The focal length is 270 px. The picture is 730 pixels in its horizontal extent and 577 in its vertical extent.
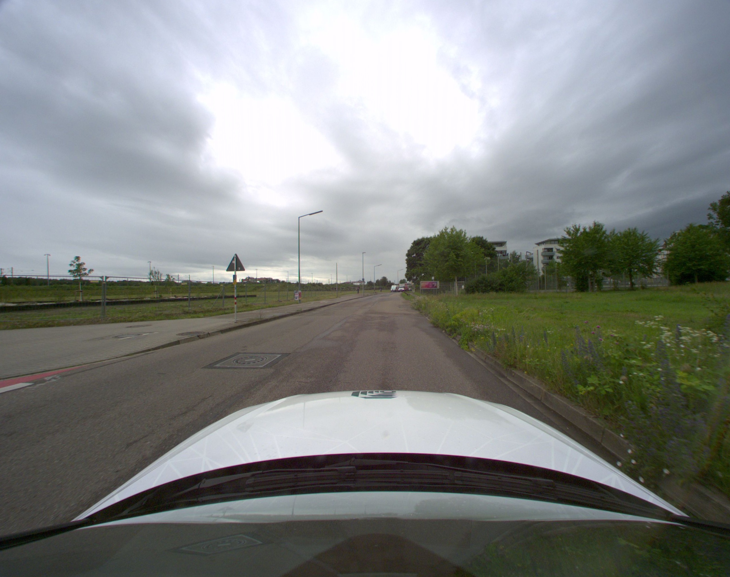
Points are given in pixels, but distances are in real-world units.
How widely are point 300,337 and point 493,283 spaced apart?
2421cm

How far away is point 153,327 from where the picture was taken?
9928 millimetres

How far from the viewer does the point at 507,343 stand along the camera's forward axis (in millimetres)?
5334

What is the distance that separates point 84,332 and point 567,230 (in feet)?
148

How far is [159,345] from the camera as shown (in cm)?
702

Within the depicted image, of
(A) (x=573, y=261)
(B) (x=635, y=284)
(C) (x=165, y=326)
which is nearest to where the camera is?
(C) (x=165, y=326)

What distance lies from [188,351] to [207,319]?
6.68 m

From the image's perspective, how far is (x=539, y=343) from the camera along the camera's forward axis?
4.70m

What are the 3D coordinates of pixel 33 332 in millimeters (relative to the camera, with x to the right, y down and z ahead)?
(-11584, 1528, 9389)

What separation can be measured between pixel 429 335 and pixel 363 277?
155 feet

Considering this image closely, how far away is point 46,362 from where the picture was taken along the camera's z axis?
17.9ft

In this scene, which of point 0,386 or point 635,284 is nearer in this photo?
point 0,386

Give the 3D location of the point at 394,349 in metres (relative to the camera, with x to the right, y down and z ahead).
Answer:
(0.58, 1.50, 6.64)

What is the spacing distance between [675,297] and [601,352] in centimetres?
2033

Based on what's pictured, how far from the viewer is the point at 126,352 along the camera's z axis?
6.29 meters

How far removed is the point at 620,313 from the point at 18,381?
16966 mm

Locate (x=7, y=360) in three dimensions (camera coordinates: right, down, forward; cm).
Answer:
(-737, 148, 555)

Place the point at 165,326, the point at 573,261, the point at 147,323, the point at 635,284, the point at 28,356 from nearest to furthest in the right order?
the point at 28,356
the point at 165,326
the point at 147,323
the point at 573,261
the point at 635,284

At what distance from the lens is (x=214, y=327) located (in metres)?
9.66

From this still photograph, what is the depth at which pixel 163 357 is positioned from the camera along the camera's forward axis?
5966 millimetres

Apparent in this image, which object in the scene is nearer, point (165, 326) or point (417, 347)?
point (417, 347)

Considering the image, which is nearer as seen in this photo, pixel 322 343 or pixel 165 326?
pixel 322 343

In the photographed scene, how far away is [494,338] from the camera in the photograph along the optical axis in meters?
5.83
